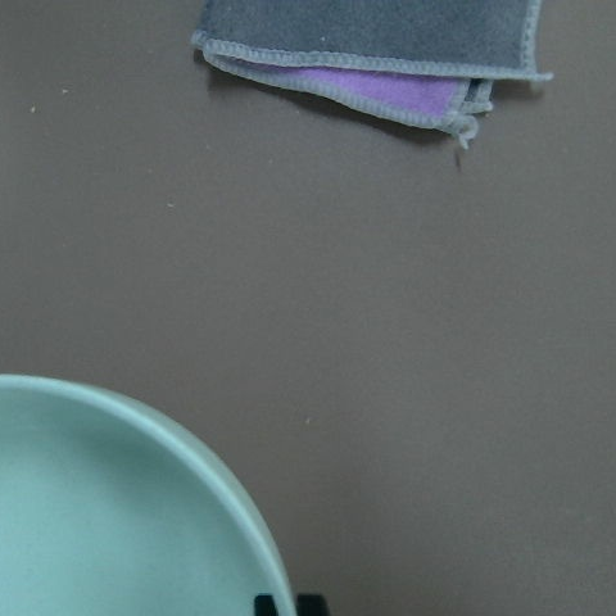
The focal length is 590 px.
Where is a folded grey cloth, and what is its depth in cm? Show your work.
Position in the image: (367, 51)
Edge pixels: (232, 74), (552, 74)
Size in the image = 552 − 232 = 320 px
Physical size ≈ 12.5 cm
Distance from the camera = focal length × physical size ÷ size in the image = 590 × 12.5 ÷ 320 = 23.0 cm
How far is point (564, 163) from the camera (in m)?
0.231
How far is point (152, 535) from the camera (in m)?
0.197
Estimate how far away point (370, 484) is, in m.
0.242
